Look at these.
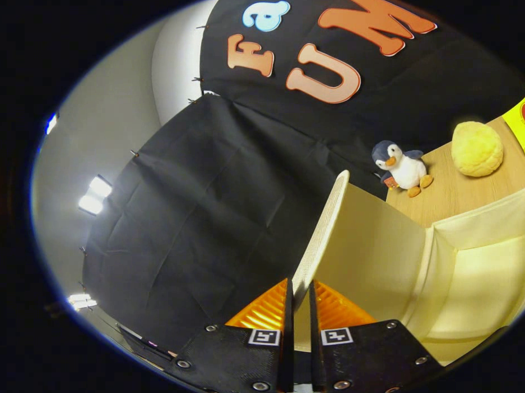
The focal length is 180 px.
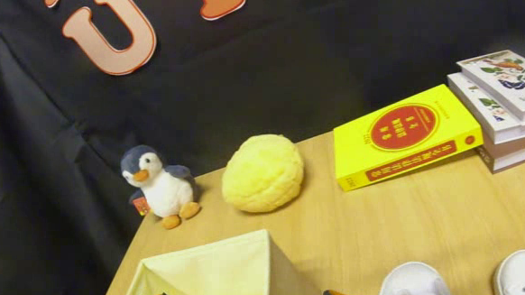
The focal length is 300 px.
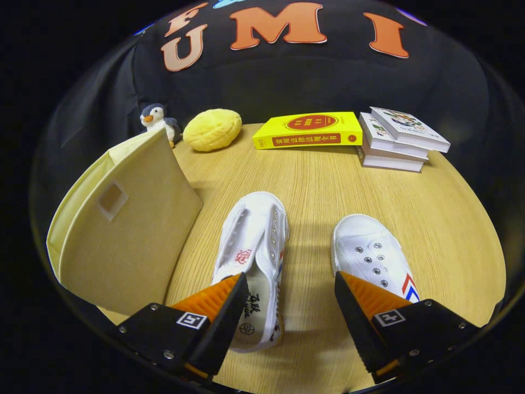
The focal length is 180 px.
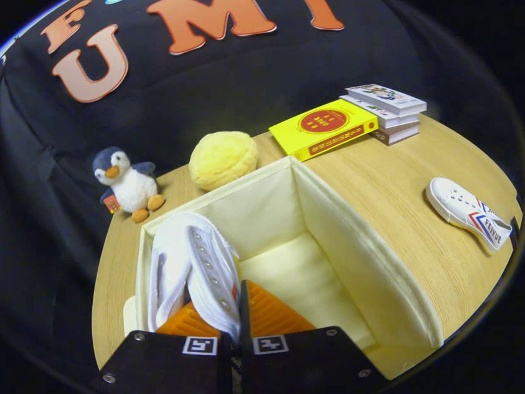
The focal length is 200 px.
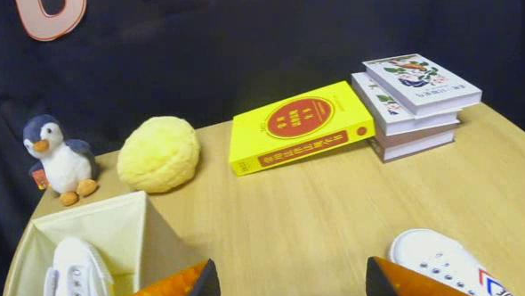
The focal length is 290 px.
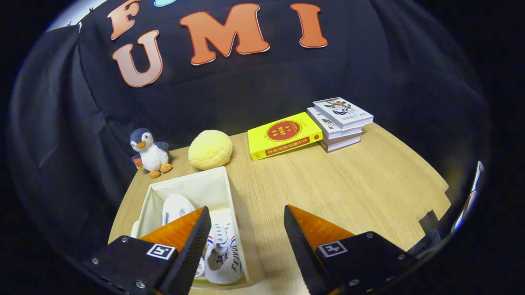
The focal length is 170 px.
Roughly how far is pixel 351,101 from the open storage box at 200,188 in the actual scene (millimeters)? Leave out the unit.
881

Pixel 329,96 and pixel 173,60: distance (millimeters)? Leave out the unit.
774

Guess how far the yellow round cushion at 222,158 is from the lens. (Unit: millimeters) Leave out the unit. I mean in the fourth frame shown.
387

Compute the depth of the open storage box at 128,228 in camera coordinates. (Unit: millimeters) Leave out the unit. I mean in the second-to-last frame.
288

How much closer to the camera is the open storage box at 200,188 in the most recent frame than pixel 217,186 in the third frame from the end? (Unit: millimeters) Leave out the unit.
78

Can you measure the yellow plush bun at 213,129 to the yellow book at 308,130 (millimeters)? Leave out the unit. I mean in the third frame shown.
237

